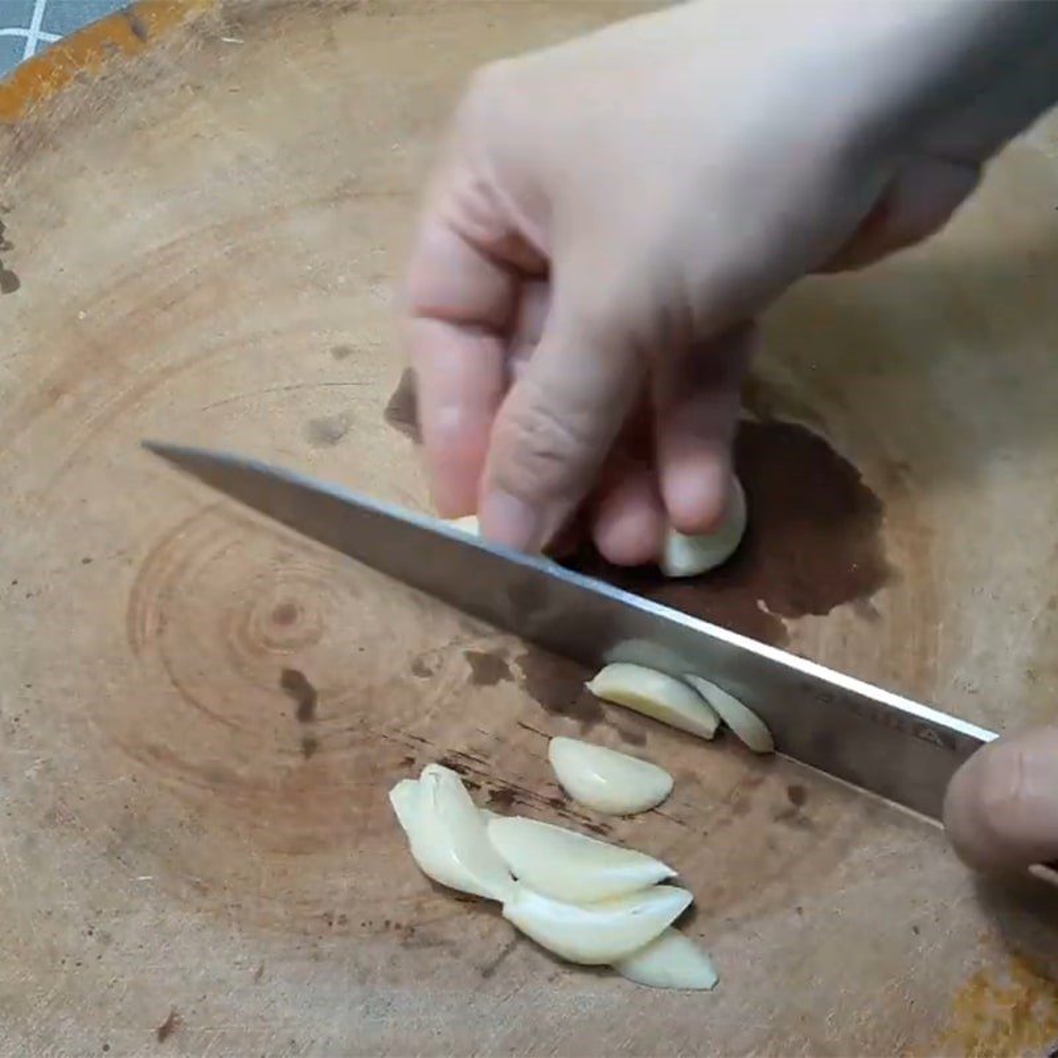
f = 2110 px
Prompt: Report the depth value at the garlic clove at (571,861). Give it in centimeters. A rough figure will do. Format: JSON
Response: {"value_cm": 42}

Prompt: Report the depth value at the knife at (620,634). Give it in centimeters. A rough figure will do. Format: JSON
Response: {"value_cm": 44}

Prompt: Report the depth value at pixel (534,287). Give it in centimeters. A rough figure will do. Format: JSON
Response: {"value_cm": 47}

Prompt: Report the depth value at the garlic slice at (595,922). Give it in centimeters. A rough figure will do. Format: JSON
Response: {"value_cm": 41}

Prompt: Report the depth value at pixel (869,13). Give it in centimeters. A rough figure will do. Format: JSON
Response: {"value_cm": 38}

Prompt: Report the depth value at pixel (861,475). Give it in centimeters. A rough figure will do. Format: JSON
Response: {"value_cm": 47}

